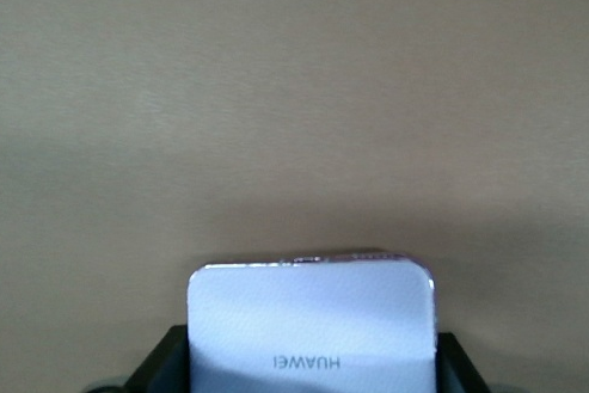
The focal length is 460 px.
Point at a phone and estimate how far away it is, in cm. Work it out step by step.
Location: (313, 349)
Edge pixels: (190, 362), (433, 356)
Apparent span = √((433 - 190)² + (362 - 356)²) = 243 px
Physical span ≈ 7.2 cm
Distance = focal length · physical span / apparent span = 460 · 7.2 / 243 = 13.6 cm
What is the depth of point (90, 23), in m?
0.150
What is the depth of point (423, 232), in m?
0.150
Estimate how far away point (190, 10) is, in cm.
15.0
